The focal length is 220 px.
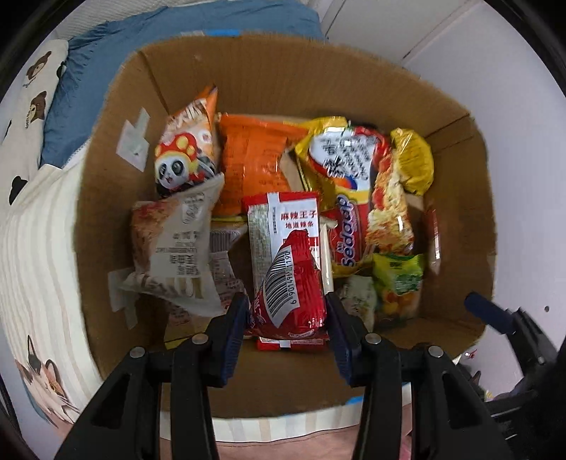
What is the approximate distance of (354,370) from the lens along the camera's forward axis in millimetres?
66

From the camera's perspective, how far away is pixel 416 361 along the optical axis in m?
0.07

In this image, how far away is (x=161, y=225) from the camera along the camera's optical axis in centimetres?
12.5

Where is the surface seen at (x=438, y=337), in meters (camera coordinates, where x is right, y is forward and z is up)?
(0.159, 0.167, -0.102)

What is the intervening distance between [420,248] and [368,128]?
0.15 m

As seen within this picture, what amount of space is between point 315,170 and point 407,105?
130 millimetres

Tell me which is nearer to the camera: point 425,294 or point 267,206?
point 267,206

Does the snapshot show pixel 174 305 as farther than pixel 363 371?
Yes

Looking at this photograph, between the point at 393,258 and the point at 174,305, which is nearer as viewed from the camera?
the point at 174,305

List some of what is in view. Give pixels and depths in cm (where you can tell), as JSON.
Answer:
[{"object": "open cardboard box", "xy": [459, 198], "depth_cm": 19.4}, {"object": "blue blanket", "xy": [123, 53]}, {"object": "red spicy-strip packet", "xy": [288, 279], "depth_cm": 10.8}, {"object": "beige bag", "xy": [173, 247], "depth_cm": 12.1}, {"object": "panda bag", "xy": [186, 152], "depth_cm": 15.0}, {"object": "Sedaap noodle pack", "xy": [357, 212], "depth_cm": 18.4}]

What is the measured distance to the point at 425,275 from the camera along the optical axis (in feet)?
0.80

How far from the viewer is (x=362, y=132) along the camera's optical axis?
0.664ft

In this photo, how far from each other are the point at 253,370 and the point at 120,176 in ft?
0.61

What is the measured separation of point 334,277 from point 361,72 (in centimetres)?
19.5

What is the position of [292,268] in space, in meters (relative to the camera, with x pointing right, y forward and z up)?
(0.003, 0.111, -0.015)

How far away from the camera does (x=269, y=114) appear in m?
0.21

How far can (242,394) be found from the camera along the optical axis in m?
0.12

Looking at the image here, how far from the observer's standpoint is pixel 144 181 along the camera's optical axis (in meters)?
0.16
